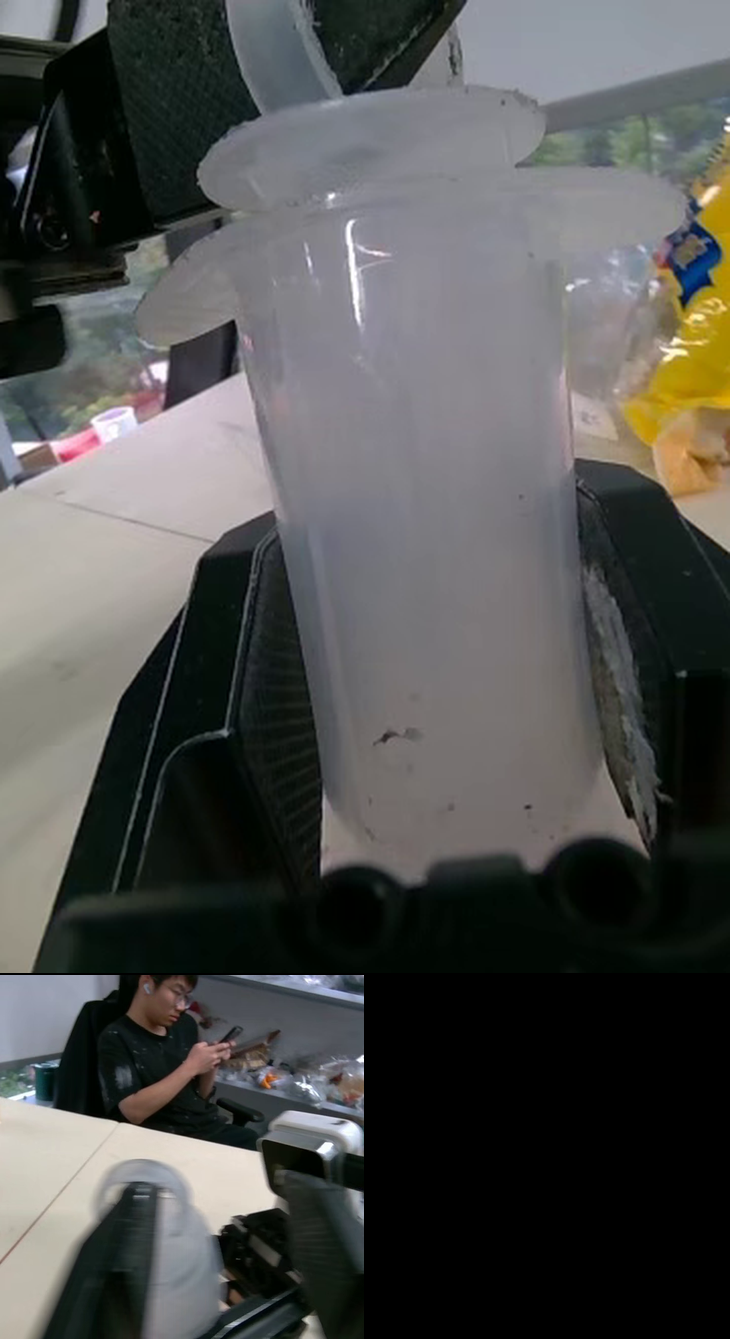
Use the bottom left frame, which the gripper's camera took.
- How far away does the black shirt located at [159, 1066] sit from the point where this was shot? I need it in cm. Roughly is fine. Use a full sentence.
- The distance between the lens and the black shirt located at [159, 1066] is 99 cm.
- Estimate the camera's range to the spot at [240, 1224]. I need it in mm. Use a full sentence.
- The spot at [240, 1224] is at a depth of 167 mm.
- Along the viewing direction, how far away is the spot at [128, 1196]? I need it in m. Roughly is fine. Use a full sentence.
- The camera sees the spot at [128, 1196] at a depth of 0.09 m.
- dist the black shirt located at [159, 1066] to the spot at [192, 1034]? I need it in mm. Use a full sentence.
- distance from the black shirt located at [159, 1066] to the spot at [192, 1034] is roughly 216 mm
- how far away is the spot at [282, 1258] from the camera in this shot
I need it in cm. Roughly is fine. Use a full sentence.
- Relative to the camera, the spot at [282, 1258] sits at a depth of 14 cm.
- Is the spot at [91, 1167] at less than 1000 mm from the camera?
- Yes.
